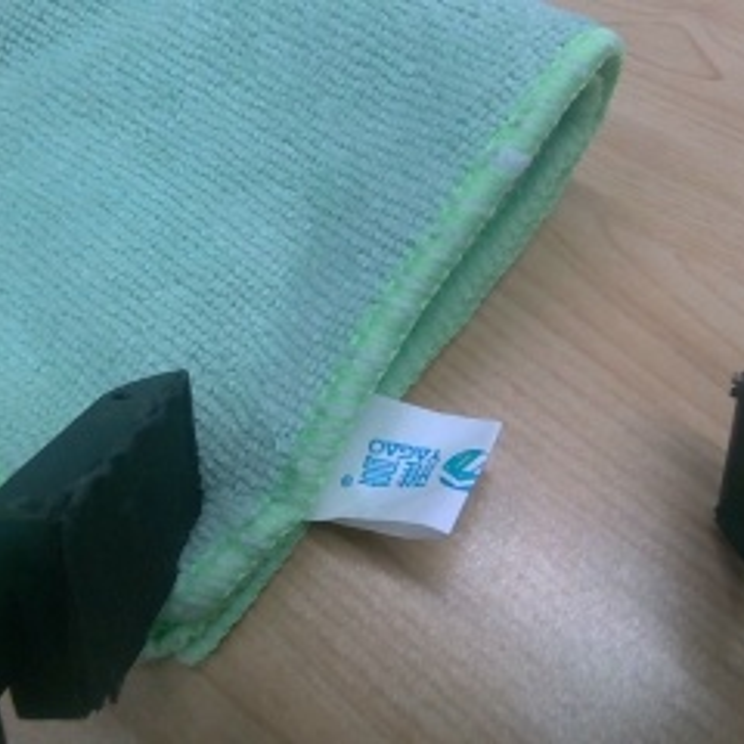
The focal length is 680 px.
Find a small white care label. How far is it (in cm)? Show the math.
Location: (413, 457)
Edges: (342, 456), (472, 486)
Apparent size = sqrt((472 - 342)^2 + (486 - 456)^2) = 133 px
Real size ≈ 1.8 cm
Depth = focal length * real size / apparent size = 680 * 1.8 / 133 = 9.2 cm
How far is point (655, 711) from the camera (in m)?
0.089
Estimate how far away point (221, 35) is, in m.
0.107
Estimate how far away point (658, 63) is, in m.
0.148
